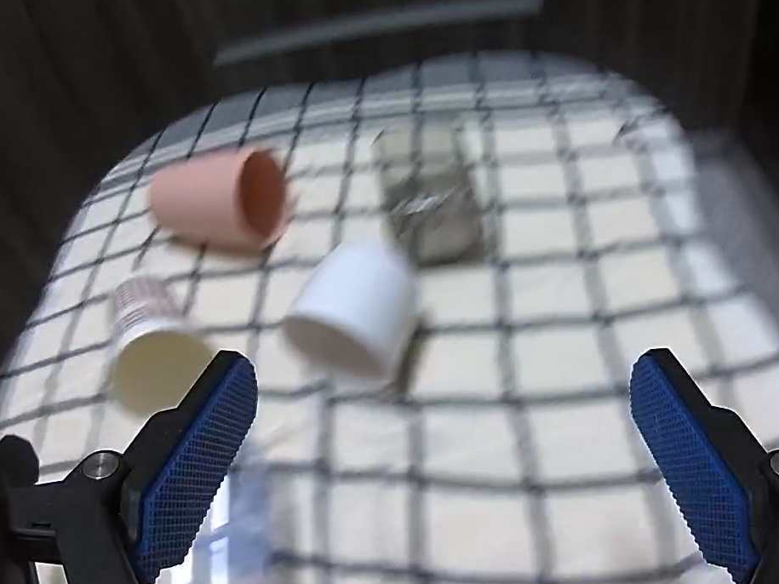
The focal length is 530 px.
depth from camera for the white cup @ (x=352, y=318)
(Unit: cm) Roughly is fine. I'd say 26 centimeters.
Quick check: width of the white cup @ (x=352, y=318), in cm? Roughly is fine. It measures about 6 centimeters.
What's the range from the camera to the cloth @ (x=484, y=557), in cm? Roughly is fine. Somewhere near 21 centimeters.
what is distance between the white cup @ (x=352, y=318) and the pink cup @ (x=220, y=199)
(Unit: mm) approx 160 millimeters
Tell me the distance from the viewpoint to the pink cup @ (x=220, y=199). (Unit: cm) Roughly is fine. Its depth is about 35 centimeters.
